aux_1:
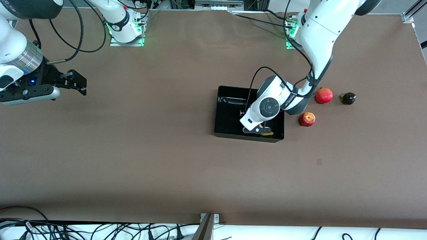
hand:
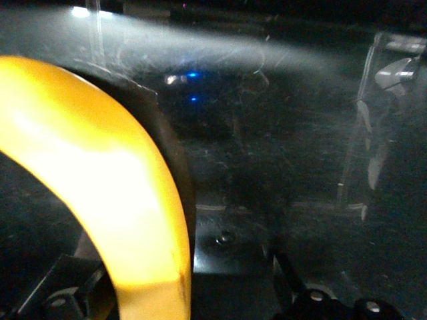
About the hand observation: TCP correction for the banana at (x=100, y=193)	Left: 3 cm; up: 6 cm.
